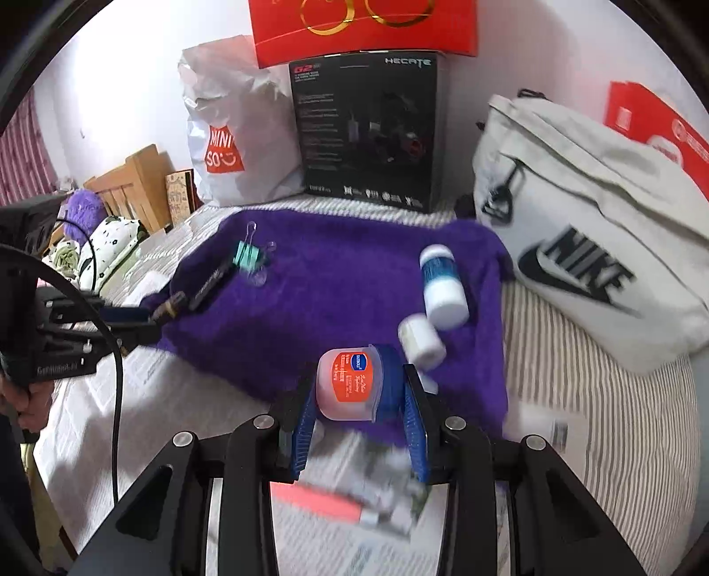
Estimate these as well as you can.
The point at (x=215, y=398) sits 198 mm from the camera.
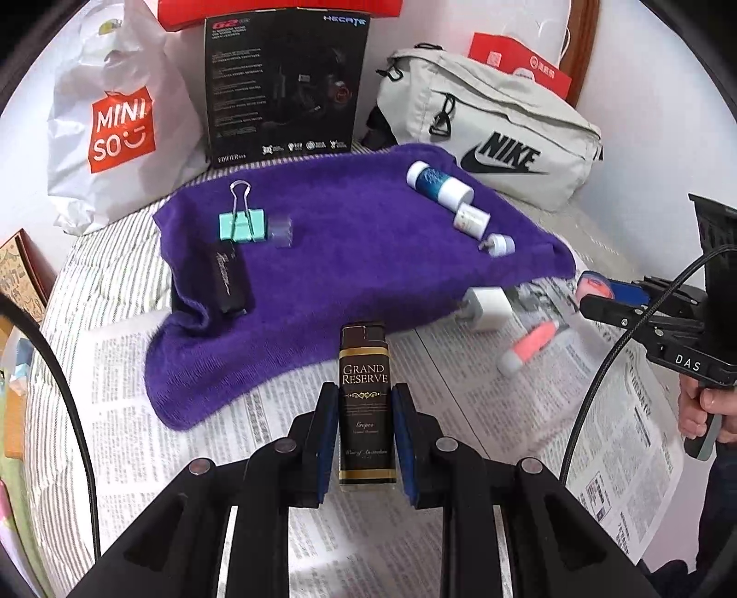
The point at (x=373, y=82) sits 347 mm from the camera.
